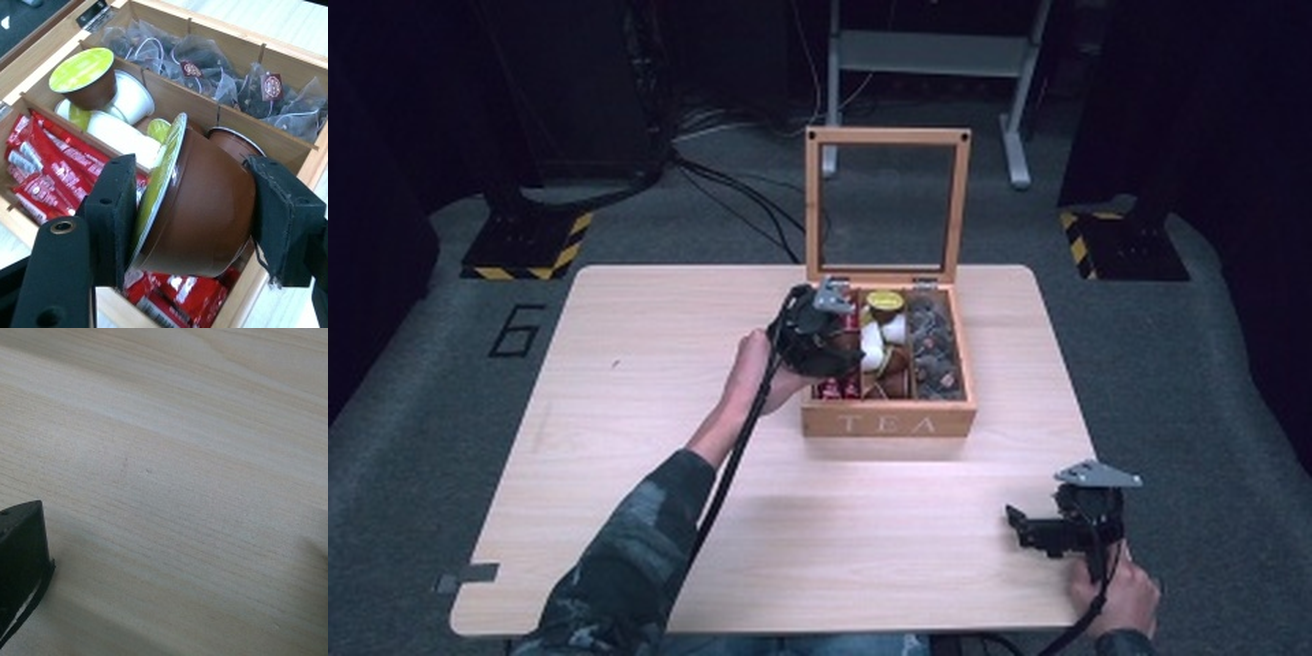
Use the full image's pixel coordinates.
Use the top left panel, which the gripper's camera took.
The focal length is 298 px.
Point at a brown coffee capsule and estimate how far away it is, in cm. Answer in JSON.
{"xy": [198, 208], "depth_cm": 8.0}
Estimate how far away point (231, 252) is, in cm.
8.5
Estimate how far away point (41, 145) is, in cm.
20.3
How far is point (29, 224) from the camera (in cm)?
18.2
